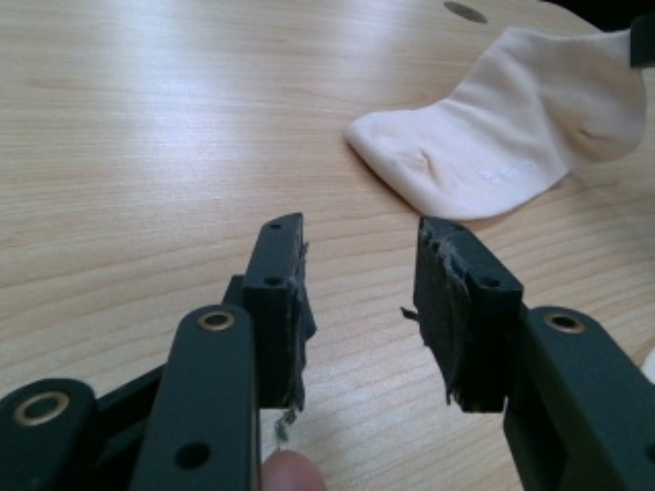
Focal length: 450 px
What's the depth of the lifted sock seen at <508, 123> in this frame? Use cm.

Looks like 25.7 centimeters.

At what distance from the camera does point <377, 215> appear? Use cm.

About 18.6 centimeters.

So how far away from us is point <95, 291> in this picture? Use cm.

I'd estimate 12.5 centimeters.

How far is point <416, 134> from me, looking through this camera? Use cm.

Maybe 23.1 centimeters.

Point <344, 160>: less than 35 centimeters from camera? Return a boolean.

True

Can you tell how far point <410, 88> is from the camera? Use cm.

That's 28.4 centimeters.

